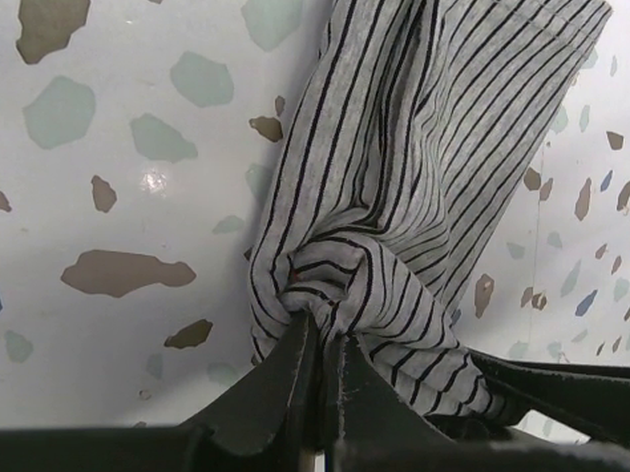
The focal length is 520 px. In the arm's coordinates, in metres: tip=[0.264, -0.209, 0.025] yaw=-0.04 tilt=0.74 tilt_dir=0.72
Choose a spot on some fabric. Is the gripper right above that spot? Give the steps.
Fabric: at (460, 33)
Going straight down, the gripper lands at: (296, 302)
Offset right in the picture ≈ 0.052 m
Offset up in the picture ≈ 0.079 m
Picture right, in the arm's axes = (cos(yaw), sin(yaw)) = (cos(-0.04), sin(-0.04)) = (0.999, -0.040)
Picture up, in the arm's axes = (-sin(yaw), cos(yaw)) = (0.040, 0.999)
Move = offset right · picture right + offset up · picture up = 0.052 · (0.999, -0.040) + 0.079 · (0.040, 0.999) = (0.055, 0.077) m
New position = tip + move = (0.264, -0.209) + (0.055, 0.077) = (0.319, -0.132) m
Distance to move = √(0.055² + 0.077²) = 0.095 m
Lined up (within 0.02 m)? 0.095 ≥ 0.02, so no
